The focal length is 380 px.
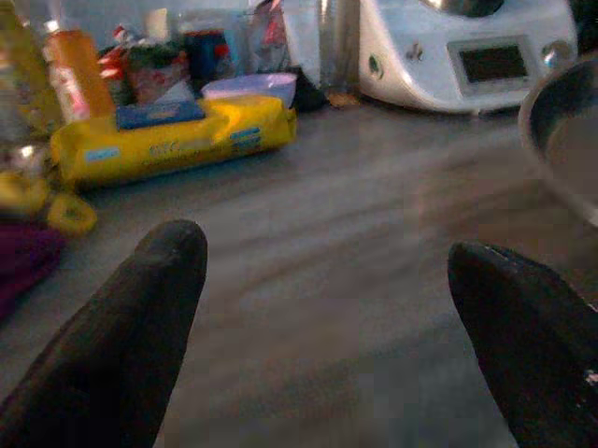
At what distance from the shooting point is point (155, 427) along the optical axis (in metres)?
0.071

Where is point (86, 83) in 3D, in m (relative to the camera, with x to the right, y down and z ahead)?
(-0.255, -0.165, 0.449)

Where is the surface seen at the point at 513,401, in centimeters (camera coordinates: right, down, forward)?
(4.1, 3.5, 7.3)

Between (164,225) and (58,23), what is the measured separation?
46.9 cm

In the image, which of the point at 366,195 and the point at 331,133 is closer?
the point at 366,195

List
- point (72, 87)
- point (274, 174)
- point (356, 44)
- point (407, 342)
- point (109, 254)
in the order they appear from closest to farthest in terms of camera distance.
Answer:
point (407, 342)
point (109, 254)
point (274, 174)
point (72, 87)
point (356, 44)

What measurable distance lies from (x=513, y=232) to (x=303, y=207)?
148mm

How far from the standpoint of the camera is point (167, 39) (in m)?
0.540

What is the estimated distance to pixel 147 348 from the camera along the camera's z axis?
0.065 m

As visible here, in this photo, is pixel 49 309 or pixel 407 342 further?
pixel 49 309

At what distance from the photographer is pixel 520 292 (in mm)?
71

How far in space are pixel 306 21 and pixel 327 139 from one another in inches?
10.73

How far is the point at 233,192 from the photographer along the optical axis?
33.6cm

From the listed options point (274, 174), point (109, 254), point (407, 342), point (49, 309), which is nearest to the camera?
point (407, 342)

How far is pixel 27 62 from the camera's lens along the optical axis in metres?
0.515

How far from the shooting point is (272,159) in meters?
0.401

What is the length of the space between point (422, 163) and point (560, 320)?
12.31 inches

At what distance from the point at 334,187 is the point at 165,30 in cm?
40.4

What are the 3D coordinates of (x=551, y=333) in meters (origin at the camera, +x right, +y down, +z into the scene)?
(0.042, 0.019, 0.063)

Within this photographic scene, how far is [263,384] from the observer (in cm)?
16.3

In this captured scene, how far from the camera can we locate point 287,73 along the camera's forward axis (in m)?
0.597

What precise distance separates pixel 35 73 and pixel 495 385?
649 mm

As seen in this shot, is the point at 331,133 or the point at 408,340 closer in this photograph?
the point at 408,340
